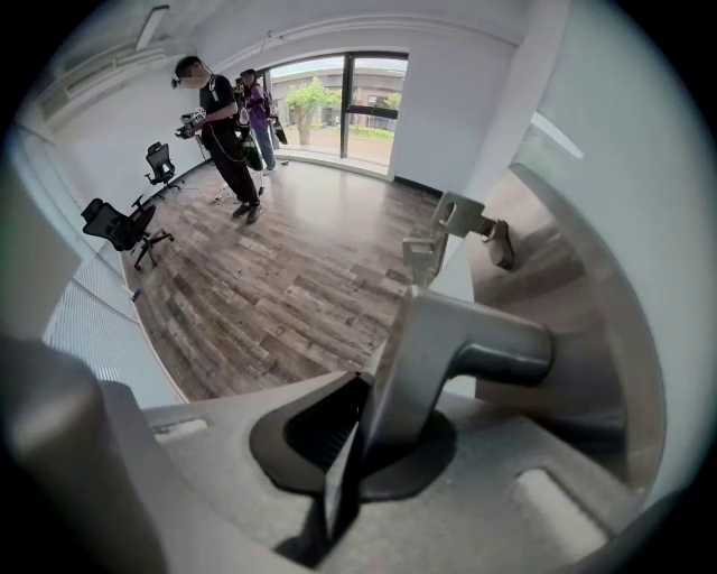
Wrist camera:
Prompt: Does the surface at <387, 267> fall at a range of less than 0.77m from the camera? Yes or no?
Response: no

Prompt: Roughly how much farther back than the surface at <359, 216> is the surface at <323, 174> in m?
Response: About 0.50m.

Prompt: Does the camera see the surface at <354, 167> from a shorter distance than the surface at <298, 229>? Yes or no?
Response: no

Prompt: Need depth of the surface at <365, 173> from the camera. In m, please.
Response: Its depth is about 2.19m.

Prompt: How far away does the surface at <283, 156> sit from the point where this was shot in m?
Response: Approximately 2.40m.

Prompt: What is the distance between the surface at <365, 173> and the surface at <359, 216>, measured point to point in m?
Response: Just about 1.10m.

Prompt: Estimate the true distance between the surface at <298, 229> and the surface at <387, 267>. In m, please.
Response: Approximately 0.88m.

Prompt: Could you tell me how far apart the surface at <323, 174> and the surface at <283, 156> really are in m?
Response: Straight line: 1.10m.

